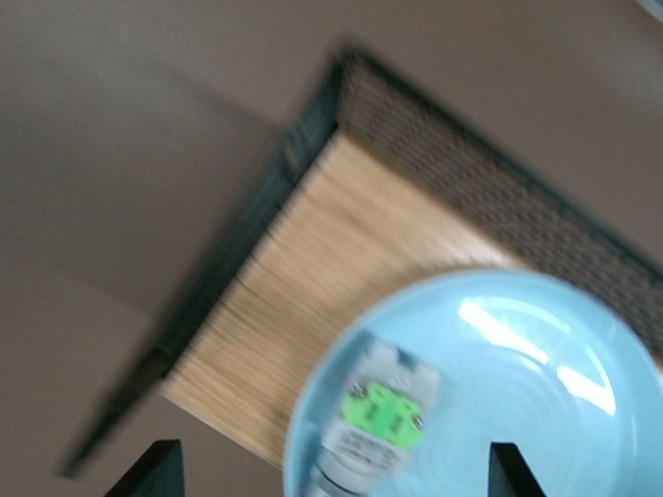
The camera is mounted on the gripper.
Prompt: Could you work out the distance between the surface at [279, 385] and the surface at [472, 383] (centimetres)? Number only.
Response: 9.2

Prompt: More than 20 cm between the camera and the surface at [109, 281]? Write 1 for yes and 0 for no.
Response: 1

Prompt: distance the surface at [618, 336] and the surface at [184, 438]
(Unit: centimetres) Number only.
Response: 32.2

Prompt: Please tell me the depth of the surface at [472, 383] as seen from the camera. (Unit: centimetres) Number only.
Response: 23.8

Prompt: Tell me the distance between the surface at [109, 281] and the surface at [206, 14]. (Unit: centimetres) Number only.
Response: 20.8

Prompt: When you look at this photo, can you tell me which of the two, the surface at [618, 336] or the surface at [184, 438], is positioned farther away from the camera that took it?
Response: surface at [184, 438]

